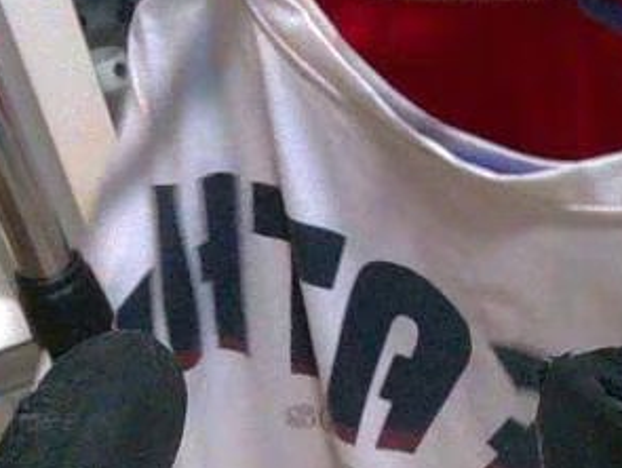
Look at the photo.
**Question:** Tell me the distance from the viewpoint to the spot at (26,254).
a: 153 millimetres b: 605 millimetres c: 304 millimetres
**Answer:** c: 304 millimetres

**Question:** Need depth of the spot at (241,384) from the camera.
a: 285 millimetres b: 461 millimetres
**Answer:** b: 461 millimetres

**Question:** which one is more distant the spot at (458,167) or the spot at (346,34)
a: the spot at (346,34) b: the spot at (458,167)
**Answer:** a: the spot at (346,34)

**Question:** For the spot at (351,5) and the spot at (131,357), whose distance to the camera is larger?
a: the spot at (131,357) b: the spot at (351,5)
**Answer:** b: the spot at (351,5)

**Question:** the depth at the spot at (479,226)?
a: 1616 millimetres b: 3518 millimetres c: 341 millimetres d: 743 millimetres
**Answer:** c: 341 millimetres

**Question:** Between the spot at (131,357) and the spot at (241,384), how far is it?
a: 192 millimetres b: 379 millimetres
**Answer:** b: 379 millimetres

